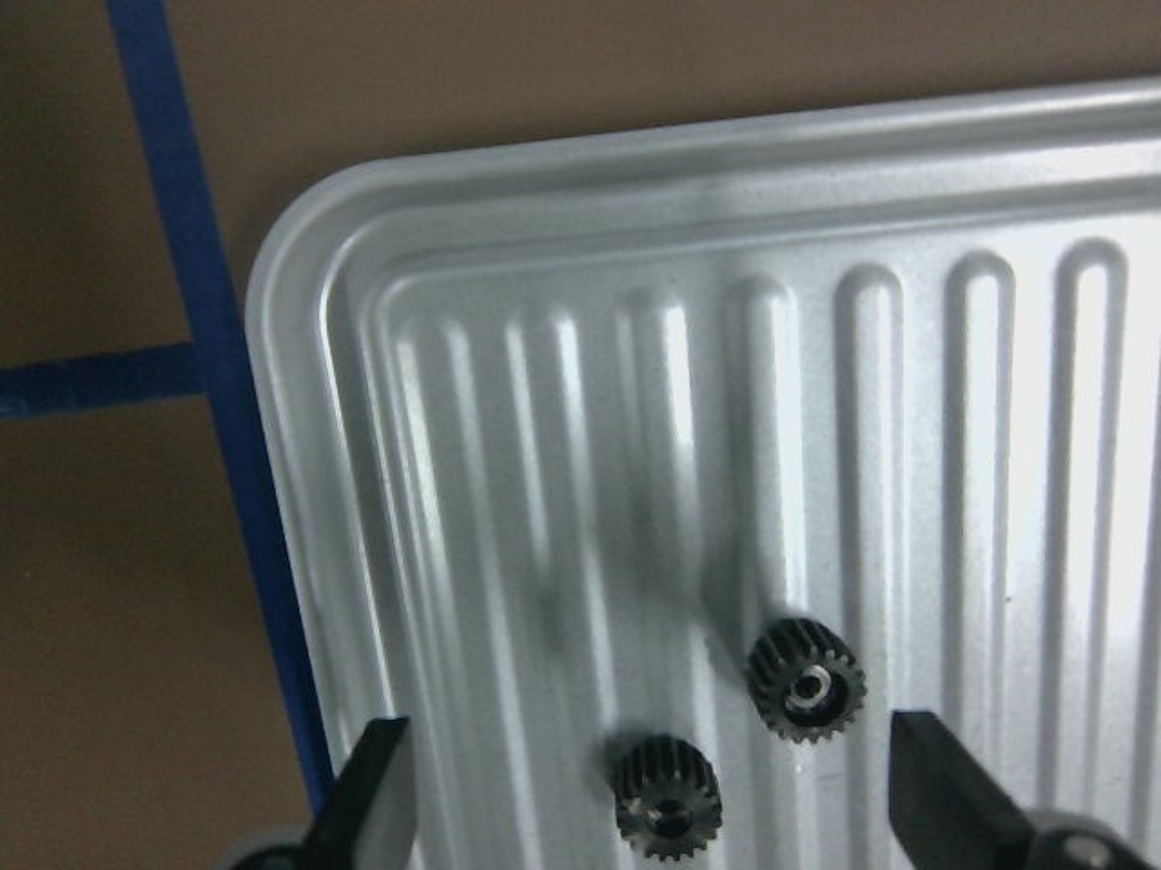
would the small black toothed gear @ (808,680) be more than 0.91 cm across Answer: Yes
